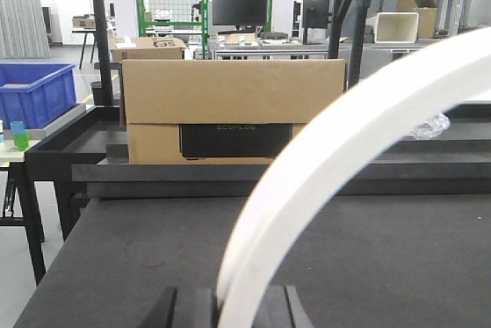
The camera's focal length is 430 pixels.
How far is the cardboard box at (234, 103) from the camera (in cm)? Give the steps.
Real size ≈ 20.6 cm
Opposite edges: (234, 61), (234, 163)
Size in the image = 163 − 61 = 102 px
Distance from the camera = focal length × real size ÷ size in the image = 430 × 20.6 ÷ 102 = 86.8 cm
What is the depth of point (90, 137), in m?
1.447
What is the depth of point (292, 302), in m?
0.095
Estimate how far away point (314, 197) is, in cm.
7.8
